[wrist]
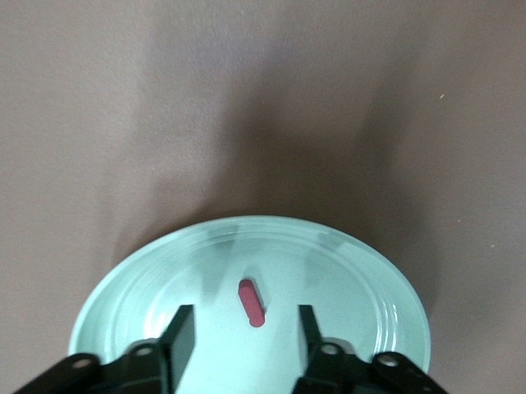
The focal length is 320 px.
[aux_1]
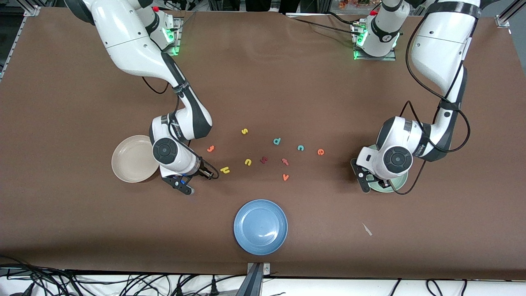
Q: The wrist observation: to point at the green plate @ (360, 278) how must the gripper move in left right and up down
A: 2.5 inches to the right, 0.7 inches up.
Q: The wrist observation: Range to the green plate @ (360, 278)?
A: 6.9 inches.
